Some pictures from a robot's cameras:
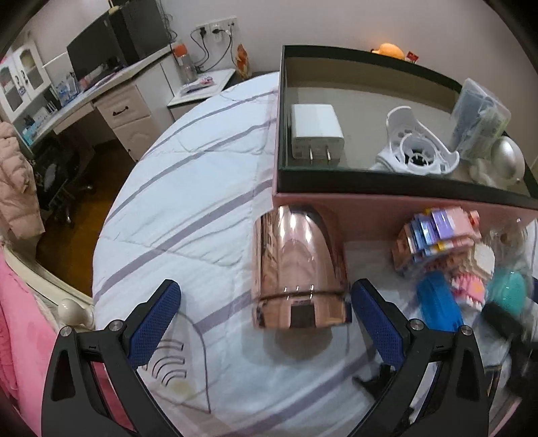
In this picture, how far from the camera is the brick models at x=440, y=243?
About 7.2cm.
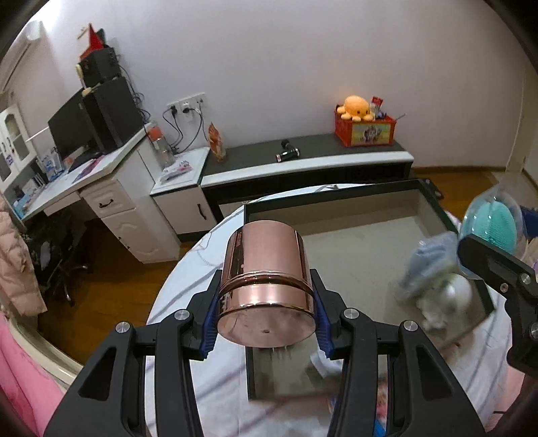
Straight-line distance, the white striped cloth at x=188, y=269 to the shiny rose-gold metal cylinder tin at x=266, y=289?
About 24.7cm.
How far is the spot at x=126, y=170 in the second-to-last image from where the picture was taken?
About 132.5cm.
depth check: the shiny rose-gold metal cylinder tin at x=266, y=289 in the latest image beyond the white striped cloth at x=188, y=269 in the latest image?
No.
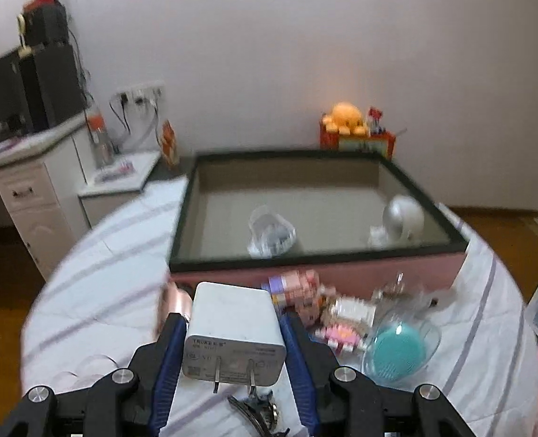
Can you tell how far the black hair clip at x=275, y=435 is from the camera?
About 14.3cm.
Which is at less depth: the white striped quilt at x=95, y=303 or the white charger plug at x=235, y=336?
The white charger plug.
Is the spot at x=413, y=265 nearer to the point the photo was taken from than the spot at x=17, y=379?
Yes.
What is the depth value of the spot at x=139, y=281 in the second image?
About 113.9cm.
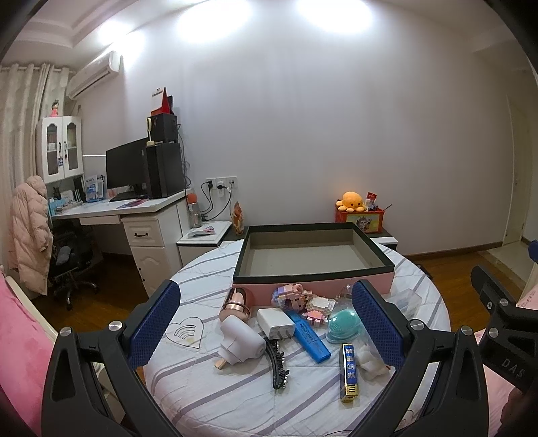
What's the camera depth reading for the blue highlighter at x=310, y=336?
About 24.6cm.
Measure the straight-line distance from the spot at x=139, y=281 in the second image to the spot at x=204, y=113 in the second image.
About 113.0cm.
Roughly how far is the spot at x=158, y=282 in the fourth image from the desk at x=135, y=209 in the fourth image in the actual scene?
About 52.6cm.
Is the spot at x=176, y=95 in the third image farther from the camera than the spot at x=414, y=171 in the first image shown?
Yes.
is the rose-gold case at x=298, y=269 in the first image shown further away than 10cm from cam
No.
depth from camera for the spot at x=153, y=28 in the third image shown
About 104.0cm.
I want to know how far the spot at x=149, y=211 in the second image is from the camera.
About 99.2cm.
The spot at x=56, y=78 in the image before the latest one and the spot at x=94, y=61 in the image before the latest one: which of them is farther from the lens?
The spot at x=94, y=61 in the image before the latest one.
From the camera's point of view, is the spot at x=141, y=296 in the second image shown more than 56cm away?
Yes.
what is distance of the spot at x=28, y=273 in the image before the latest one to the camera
About 118.6cm.
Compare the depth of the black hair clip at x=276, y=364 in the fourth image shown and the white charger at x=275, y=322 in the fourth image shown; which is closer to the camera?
The black hair clip.
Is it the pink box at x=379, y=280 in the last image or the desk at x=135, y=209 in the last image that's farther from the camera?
The desk.
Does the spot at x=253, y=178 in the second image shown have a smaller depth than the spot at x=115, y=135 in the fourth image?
Yes.
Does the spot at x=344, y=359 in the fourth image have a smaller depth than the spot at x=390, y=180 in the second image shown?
Yes.
